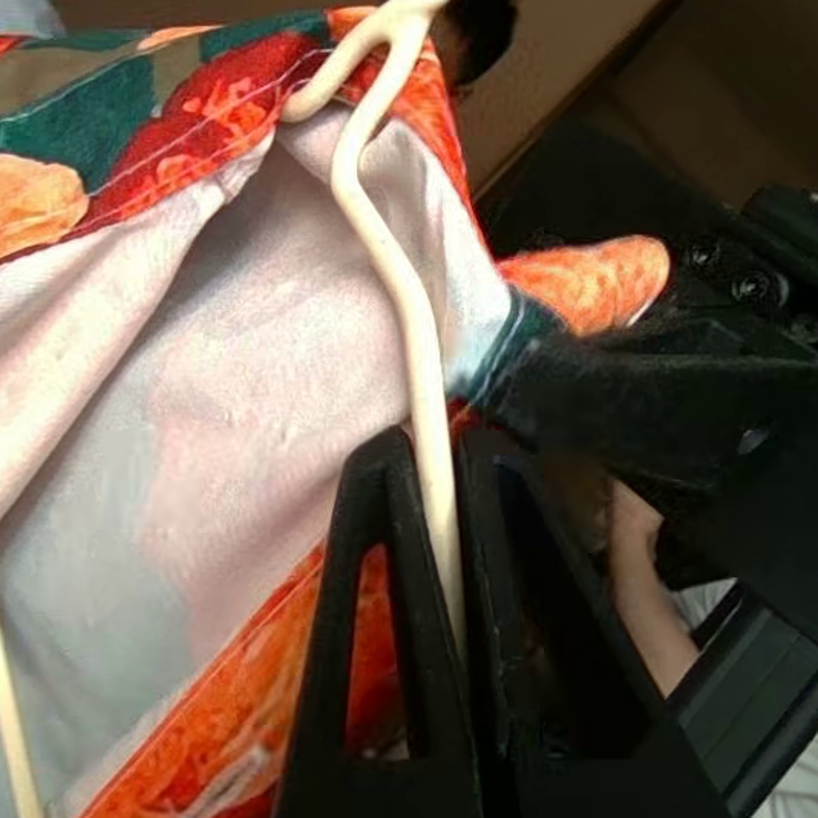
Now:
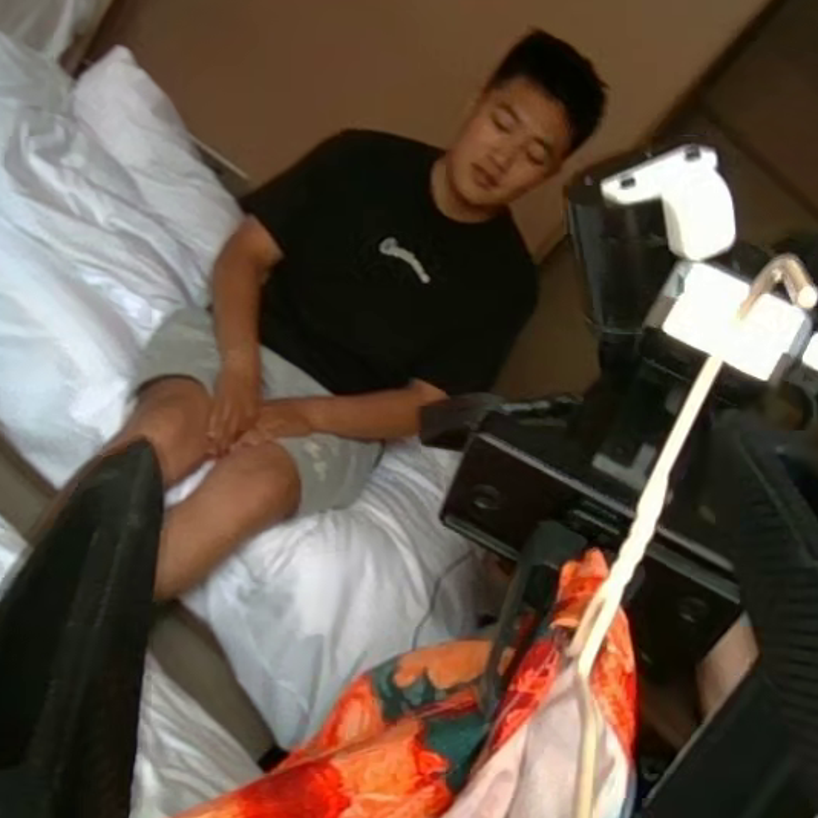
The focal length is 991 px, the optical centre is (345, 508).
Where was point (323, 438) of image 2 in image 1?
hidden
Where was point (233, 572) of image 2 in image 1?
hidden
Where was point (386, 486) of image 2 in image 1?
hidden
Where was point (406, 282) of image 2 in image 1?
hidden
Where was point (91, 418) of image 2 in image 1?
out of view
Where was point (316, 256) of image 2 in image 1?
hidden
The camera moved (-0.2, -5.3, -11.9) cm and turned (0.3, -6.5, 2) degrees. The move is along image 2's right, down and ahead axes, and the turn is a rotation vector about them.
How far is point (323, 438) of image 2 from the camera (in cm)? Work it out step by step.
Match in image 1: hidden, so can't triangulate
Depth by eye ≈ 157.4 cm
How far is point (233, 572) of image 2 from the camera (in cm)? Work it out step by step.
Match in image 1: hidden, so can't triangulate
Depth by eye ≈ 145.7 cm
